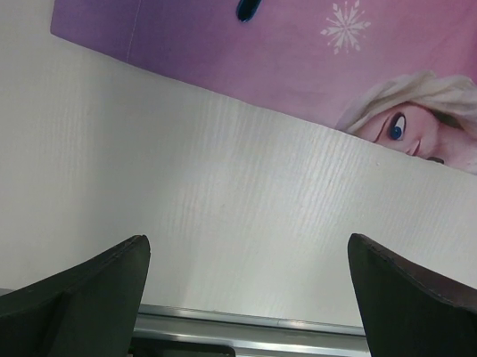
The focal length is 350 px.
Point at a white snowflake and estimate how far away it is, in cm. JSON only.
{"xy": [346, 28], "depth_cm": 23.9}
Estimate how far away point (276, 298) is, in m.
0.32
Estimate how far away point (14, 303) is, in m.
0.08
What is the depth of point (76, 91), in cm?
23.4
